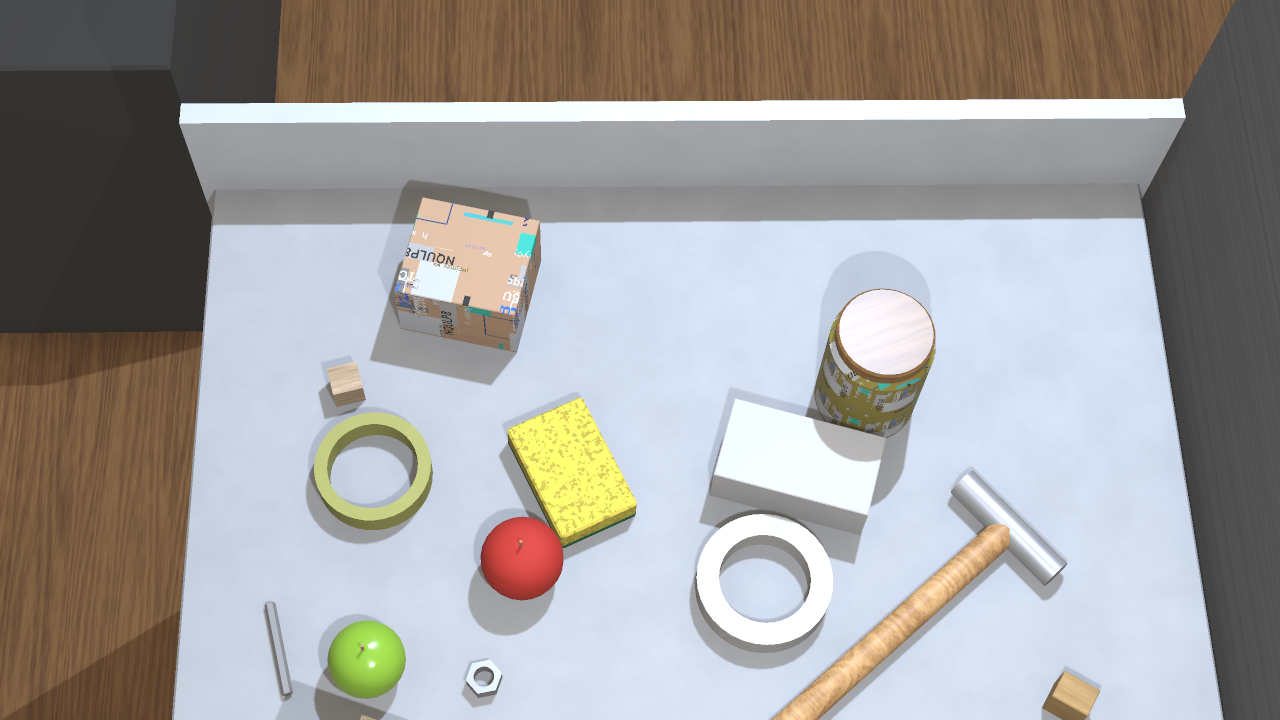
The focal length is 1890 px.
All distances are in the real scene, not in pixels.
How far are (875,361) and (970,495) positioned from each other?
0.16m

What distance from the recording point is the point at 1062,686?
1.51 metres

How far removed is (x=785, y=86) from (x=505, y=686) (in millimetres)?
1555

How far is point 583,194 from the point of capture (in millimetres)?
1737

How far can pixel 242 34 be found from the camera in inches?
101.10

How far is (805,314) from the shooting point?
1.69m

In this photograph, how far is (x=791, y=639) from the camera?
1.54 meters

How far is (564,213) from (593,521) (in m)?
0.31

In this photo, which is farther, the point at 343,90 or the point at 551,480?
the point at 343,90

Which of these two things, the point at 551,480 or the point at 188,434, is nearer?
the point at 551,480

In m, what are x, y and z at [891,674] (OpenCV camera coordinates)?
(0.206, 0.258, 1.555)

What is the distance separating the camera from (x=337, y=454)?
63.73 inches

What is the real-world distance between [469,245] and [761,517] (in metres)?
0.34

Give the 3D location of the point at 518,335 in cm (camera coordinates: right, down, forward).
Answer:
(-10.6, -2.1, 165.3)

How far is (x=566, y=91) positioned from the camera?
2881 mm

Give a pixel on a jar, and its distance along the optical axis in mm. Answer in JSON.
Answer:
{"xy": [875, 362], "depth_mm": 1526}

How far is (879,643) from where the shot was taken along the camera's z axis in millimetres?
1539
